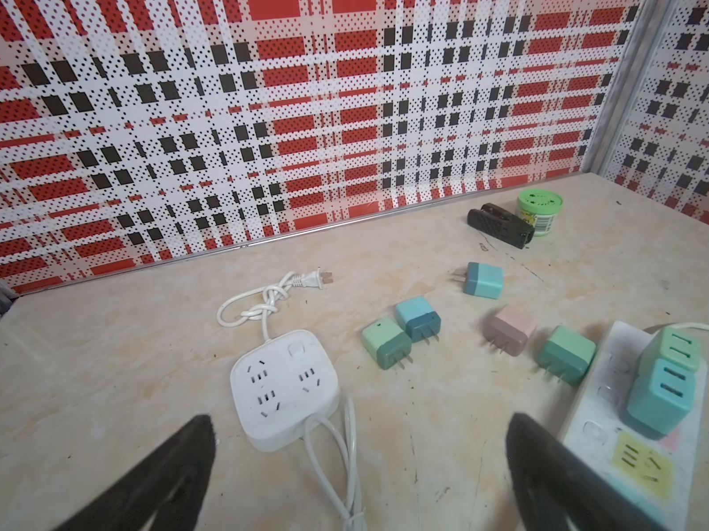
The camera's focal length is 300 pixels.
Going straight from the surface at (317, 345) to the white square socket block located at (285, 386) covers 54 mm.
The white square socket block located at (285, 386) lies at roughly 299 mm from the camera.
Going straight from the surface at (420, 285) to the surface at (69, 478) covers 422 mm.
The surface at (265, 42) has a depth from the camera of 430 mm.
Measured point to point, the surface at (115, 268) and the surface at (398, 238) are 518 mm apart.
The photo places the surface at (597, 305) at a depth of 383 mm.
